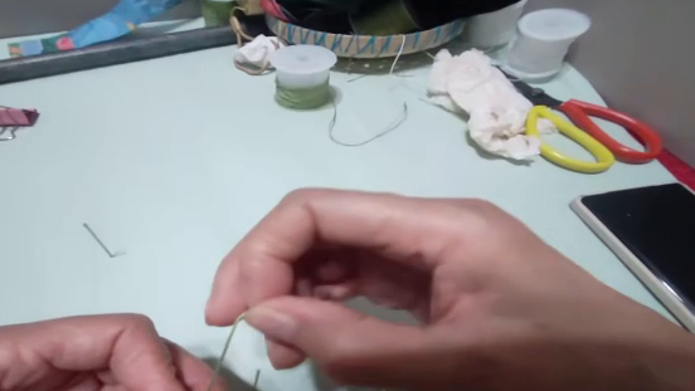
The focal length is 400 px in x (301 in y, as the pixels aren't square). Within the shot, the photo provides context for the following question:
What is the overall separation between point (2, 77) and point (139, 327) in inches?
14.36

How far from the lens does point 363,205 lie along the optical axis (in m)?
0.101

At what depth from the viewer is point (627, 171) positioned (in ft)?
1.026

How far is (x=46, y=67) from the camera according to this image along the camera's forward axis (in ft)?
1.073

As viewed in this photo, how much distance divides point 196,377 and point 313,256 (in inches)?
2.48

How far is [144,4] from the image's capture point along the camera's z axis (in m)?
0.374

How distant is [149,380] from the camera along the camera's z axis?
96mm

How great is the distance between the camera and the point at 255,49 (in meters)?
0.352

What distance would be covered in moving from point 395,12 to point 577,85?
0.171 meters

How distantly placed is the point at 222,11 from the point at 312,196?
1.243ft

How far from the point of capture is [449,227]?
9.7cm

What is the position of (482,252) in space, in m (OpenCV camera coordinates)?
(0.031, 0.018, 0.095)

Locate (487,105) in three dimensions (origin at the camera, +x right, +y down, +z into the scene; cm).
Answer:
(9.9, -8.5, 32.3)

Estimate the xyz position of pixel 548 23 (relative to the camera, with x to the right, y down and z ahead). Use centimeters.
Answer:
(14.9, -17.0, 35.6)

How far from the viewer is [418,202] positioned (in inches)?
3.98

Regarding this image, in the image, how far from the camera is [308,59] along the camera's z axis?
308 millimetres
